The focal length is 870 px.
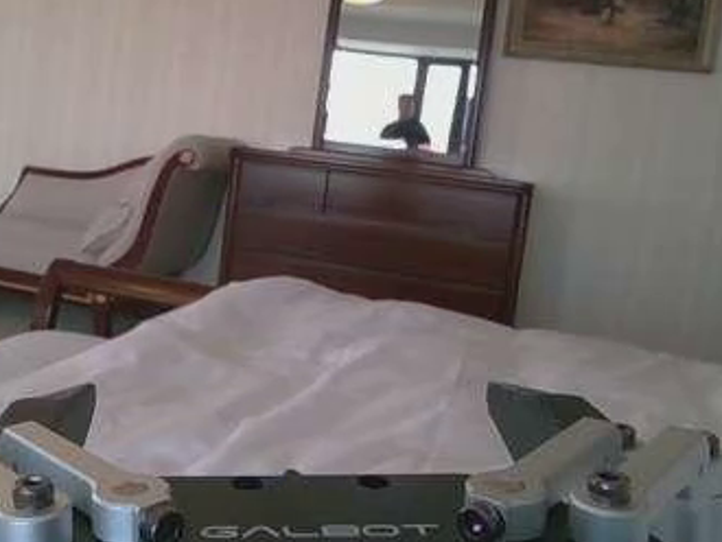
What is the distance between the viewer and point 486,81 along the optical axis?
3599 mm

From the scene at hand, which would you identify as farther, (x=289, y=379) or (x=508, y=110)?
(x=508, y=110)

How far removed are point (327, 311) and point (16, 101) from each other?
2.932 metres

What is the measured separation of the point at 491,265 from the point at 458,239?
150 mm

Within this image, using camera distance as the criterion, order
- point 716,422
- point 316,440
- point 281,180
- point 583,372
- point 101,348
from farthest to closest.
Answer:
point 281,180, point 583,372, point 716,422, point 101,348, point 316,440

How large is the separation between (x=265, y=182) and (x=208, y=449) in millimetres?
2535

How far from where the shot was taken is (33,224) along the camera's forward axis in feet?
12.151

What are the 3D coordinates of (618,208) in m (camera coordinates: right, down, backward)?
(1.013, -0.257, -3.592)

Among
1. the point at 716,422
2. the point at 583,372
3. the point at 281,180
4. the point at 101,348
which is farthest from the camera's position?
the point at 281,180

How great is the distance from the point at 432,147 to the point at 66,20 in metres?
1.800

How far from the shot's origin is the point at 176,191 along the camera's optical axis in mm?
3180

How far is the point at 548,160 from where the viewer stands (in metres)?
3.609

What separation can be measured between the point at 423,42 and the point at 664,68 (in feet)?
3.077

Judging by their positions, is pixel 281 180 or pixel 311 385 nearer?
pixel 311 385

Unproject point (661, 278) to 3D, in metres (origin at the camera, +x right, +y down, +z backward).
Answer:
(1.173, 0.021, -3.596)

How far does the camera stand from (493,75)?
360.0 centimetres

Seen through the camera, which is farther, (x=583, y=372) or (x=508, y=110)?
(x=508, y=110)

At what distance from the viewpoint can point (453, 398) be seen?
3.758 feet

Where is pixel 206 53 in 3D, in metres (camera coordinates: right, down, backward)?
(-0.689, -0.977, -3.762)

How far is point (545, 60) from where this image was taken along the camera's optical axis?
3559 mm

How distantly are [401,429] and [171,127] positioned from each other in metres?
3.077

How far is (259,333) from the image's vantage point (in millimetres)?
1419

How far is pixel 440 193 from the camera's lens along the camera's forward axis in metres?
3.230
